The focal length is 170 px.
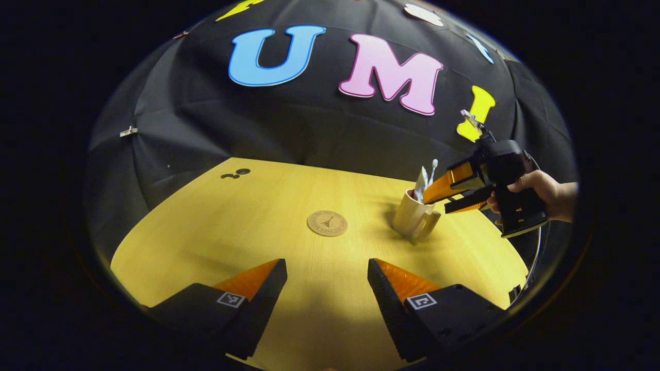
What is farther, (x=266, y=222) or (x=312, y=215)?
(x=312, y=215)

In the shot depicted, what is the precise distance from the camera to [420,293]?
0.246ft

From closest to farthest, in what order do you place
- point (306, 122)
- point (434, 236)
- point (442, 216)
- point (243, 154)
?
1. point (434, 236)
2. point (442, 216)
3. point (306, 122)
4. point (243, 154)

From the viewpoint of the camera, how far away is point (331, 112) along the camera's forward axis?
480 millimetres

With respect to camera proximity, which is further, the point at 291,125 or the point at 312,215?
the point at 291,125

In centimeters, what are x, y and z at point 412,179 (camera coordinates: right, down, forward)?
(34.0, -5.2, 62.0)

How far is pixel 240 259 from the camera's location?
221 millimetres

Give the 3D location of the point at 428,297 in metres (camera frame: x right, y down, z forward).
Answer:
(0.057, 0.070, 0.063)

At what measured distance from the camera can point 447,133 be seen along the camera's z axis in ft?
1.611

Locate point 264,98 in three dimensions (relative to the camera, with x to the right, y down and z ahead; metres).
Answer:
(-0.213, -0.340, 0.428)

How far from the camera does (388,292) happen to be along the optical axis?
84mm

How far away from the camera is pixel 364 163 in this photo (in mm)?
598

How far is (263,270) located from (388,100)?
58.2 centimetres

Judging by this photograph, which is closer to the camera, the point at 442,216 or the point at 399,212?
the point at 399,212

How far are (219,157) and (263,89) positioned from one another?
35.2cm

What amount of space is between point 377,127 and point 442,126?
10.75 inches

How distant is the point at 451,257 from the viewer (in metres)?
0.269

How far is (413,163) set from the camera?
1.905 ft

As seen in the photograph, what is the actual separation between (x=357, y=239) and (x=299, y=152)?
412 millimetres

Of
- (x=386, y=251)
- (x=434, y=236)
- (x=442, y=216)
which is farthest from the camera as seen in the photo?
(x=442, y=216)

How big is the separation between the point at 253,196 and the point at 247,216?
8.6 centimetres

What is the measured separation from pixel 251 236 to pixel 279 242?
0.056 m

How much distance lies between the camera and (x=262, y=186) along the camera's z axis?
1.441 feet
